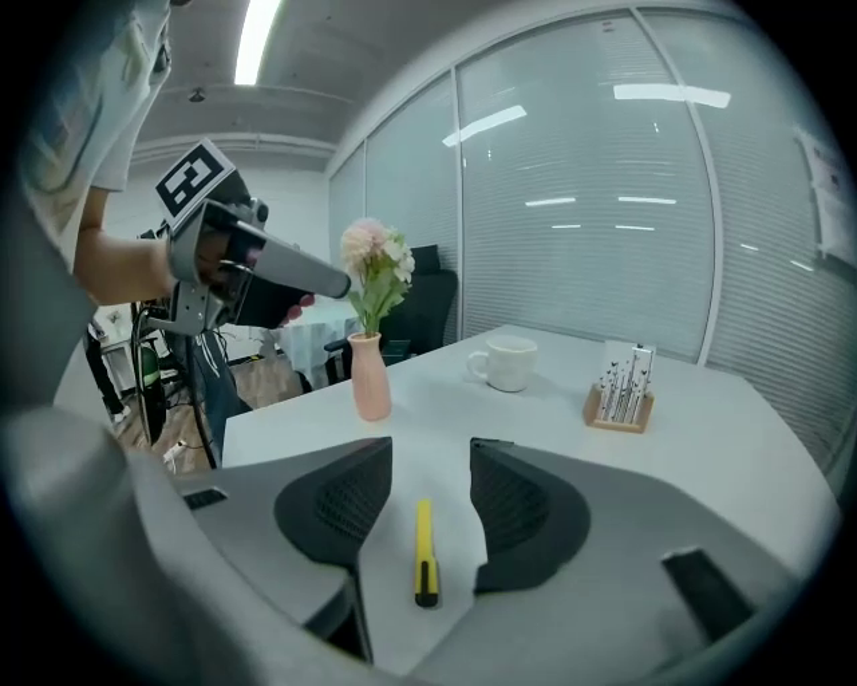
The estimated width of the white cup is 11.9 cm.
